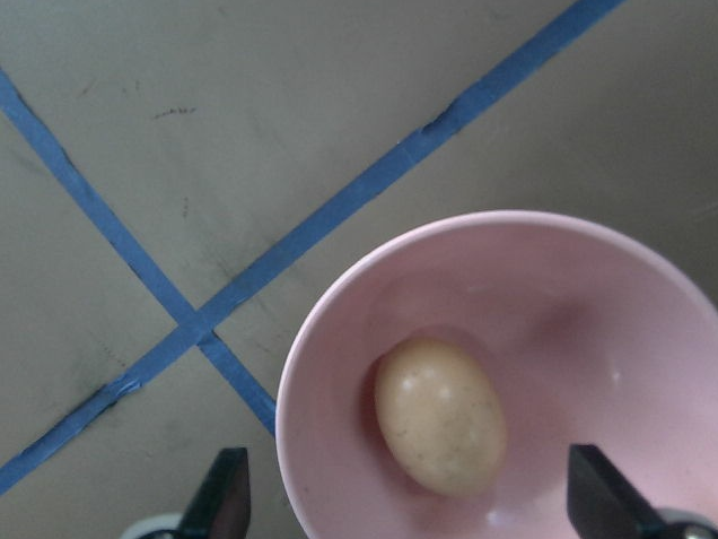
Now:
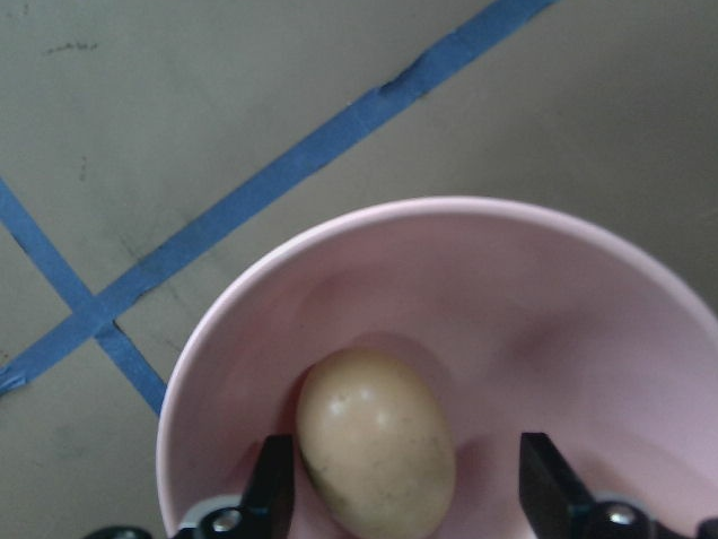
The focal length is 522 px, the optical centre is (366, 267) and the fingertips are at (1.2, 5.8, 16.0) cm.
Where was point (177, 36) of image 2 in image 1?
[258, 98]
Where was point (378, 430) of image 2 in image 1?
[444, 398]
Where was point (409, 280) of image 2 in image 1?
[455, 281]
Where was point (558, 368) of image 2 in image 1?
[581, 344]
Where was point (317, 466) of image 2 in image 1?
[398, 429]
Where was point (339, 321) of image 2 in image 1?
[401, 318]
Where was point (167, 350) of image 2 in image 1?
[258, 352]
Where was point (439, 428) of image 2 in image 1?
[492, 395]
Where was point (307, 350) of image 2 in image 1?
[377, 343]
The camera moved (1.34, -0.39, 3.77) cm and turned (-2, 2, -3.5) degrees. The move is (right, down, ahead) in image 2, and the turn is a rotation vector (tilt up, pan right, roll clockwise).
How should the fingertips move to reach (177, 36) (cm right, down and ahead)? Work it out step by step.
In image 1: (258, 98)
Lens distortion: small
Corrected for the turn = (258, 98) rotated by (2, -2, 3.5) degrees = (249, 69)
Parallax in x = 249 - 177 = 72 px
Pixels from centre = 249 - 366 = -117 px
Depth = (focal length * move right - pixels from centre * move ahead) / parallax = (522 * 1.34 - (-117) * 3.77) / 72 = (699.48 - (-441.09)) / 72 = 1140.57 / 72 = 15.8 cm
Right of the camera = (x - centre x) * depth / focal length = (177 - 366) * 15.8 / 522 = -5.7 cm
Down from the camera = (y - centre y) * depth / focal length = (36 - 267) * 15.8 / 522 = -7.0 cm
Offset = (right, down, depth) - fingertips = (-5.7, -7.0, 15.8) - (1.2, 5.8, 16.0) = (-6.9, -12.8, -0.2) cm
If I closed now, would that point be between the fingertips? no
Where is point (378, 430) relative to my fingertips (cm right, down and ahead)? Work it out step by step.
In image 1: (444, 398)
Lens distortion: small
Corrected for the turn = (444, 398) rotated by (2, -2, 3.5) degrees = (417, 382)
Parallax in y = 382 - 430 = -48 px
Pixels from centre = 382 - 267 = 115 px
Depth = (focal length * move down - pixels from centre * move ahead) / parallax = (522 * (-0.39) - 115 * 3.77) / (-48) = (-203.58 - 433.55) / (-48) = -637.13 / (-48) = 13.3 cm
Right of the camera = (x - centre x) * depth / focal length = (378 - 366) * 13.3 / 522 = 0.3 cm
Down from the camera = (y - centre y) * depth / focal length = (430 - 267) * 13.3 / 522 = 4.2 cm
Offset = (right, down, depth) - fingertips = (0.3, 4.2, 13.3) - (1.2, 5.8, 16.0) = (-0.9, -1.6, -2.7) cm
If I closed now, would that point be between the fingertips? no
